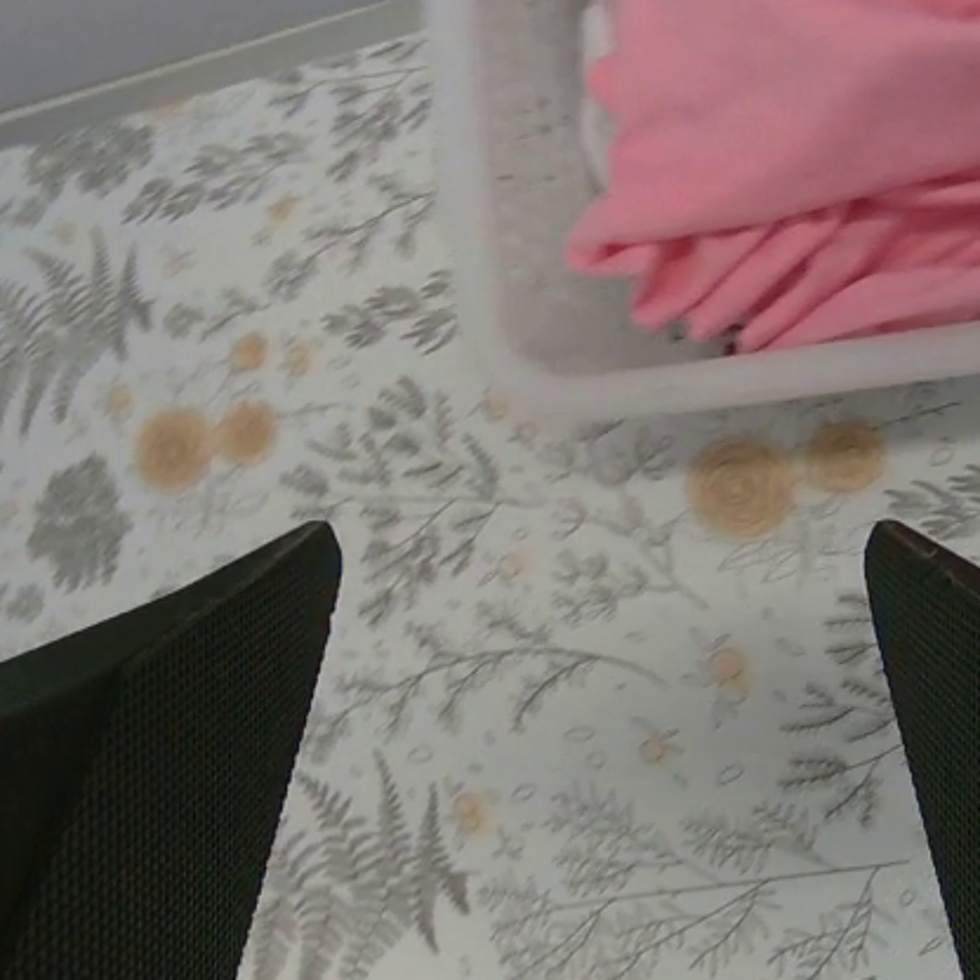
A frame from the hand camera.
> To center the gripper on the pink cloth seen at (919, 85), go left or right?
right
> Depth of the pink cloth from the viewer? Use inches. A rough figure will do. Just the number.
9
